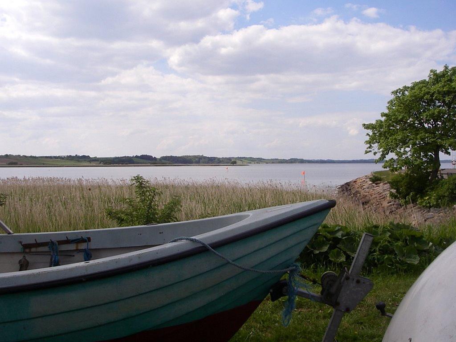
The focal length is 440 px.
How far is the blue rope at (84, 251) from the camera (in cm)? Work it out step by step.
Opposite edges: (84, 237), (84, 261)
Physical span ~ 22.8 cm
Span in pixels = 261 - 237 = 24 px
Depth = focal length * physical span / span in pixels = 440 * 22.8 / 24 = 418.0 cm
